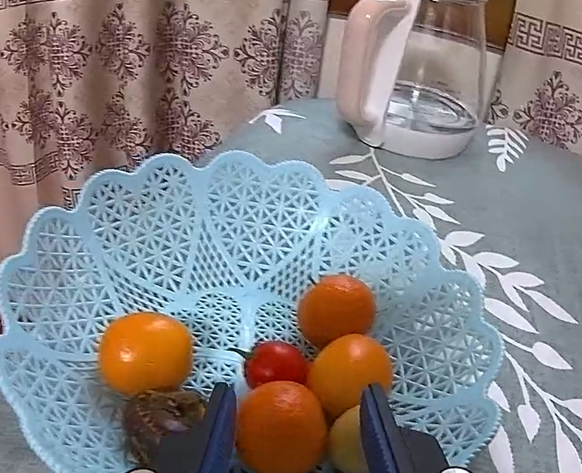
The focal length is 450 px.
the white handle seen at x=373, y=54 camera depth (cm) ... 38.9
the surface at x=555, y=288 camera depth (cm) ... 28.9
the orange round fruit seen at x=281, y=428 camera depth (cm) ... 14.9
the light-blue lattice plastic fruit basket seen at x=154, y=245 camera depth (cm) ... 24.1
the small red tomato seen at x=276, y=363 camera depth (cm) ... 18.1
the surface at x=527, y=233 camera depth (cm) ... 34.4
